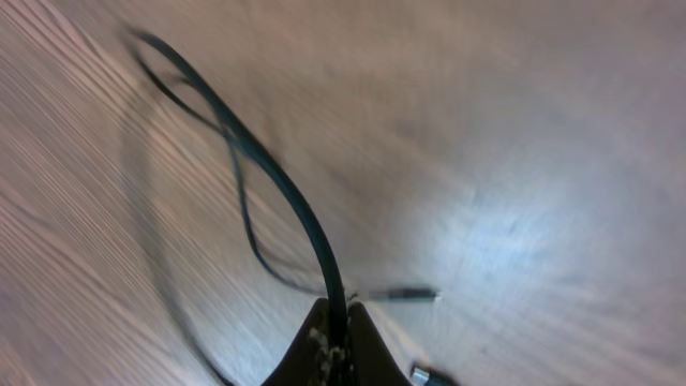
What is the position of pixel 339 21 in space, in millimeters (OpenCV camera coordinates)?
(-5, -151, 304)

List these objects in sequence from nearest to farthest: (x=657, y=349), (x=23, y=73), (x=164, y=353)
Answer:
(x=657, y=349), (x=164, y=353), (x=23, y=73)

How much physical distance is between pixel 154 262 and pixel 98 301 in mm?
72

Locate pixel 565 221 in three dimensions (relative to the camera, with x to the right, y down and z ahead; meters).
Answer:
(0.174, 0.022, 0.273)

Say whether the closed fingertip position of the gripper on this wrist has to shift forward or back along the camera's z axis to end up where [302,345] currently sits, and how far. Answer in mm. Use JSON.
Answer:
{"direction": "back", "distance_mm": 28}

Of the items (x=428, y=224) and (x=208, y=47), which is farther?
(x=208, y=47)

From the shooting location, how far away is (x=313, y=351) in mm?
65

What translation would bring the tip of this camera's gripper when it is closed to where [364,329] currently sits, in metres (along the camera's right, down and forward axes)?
(0.005, -0.005, -0.022)

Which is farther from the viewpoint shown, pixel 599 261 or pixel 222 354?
pixel 222 354

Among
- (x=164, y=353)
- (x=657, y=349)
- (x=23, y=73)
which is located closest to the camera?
(x=657, y=349)

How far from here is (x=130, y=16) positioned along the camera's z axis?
334 millimetres

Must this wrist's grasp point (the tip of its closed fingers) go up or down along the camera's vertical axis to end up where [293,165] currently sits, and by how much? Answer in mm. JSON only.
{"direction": "up", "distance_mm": 58}

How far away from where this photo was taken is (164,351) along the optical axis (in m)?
0.319

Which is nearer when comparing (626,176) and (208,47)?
(626,176)

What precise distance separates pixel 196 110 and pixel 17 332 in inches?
11.23

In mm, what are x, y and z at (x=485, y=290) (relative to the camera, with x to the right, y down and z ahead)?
(113, 78, 280)

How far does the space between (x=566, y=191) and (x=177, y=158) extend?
1.101ft

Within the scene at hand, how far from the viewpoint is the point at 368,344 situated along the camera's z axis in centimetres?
6.7

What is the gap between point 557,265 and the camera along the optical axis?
0.273 metres

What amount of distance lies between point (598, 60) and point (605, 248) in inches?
5.82

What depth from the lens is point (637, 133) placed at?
26.7 cm

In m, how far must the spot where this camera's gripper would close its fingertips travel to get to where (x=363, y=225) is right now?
0.201

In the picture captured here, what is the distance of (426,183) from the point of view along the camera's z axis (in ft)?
0.949

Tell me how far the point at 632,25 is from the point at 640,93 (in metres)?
0.054

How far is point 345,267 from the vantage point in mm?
297

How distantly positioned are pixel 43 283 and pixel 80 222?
0.073m

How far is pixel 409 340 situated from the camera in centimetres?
28.8
